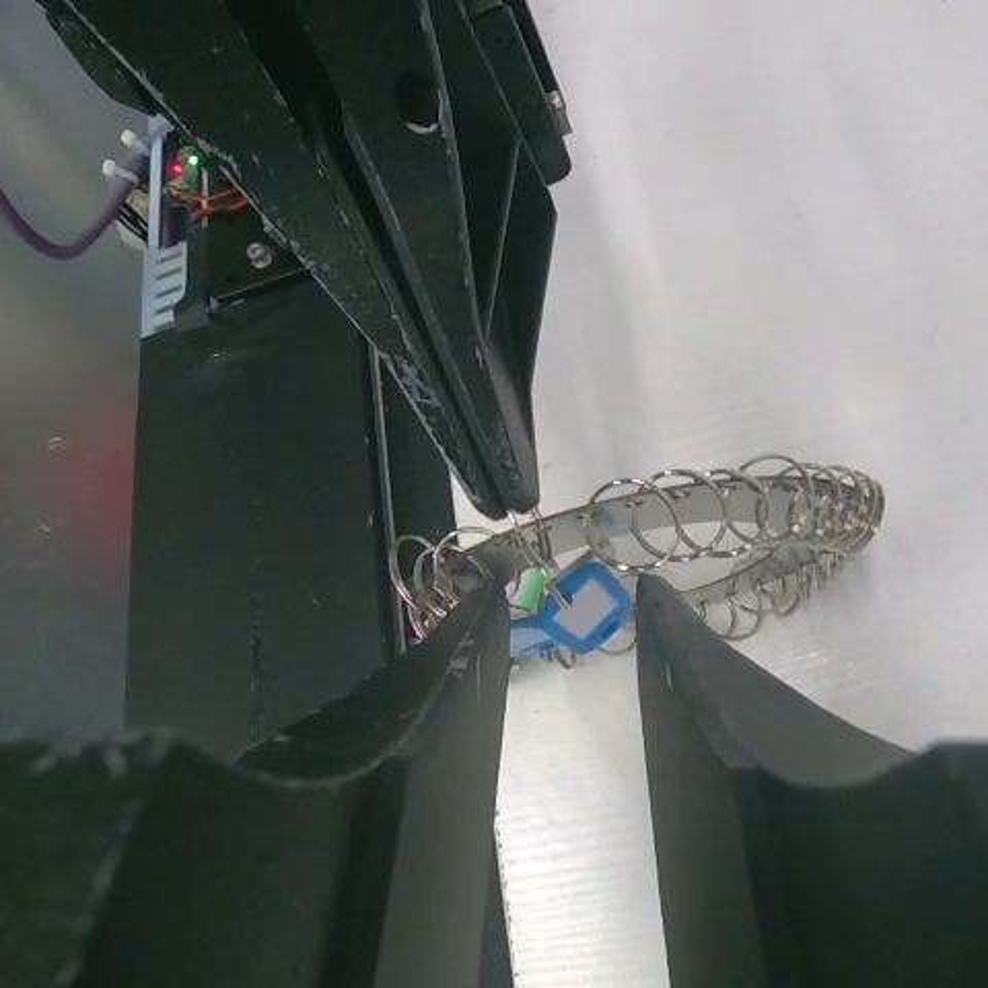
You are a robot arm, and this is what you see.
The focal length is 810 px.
### If we only count the gripper's forward direction, how far is the blue-tagged key at [573, 628] from the fingertips? A rough figure will do.
around 2 centimeters

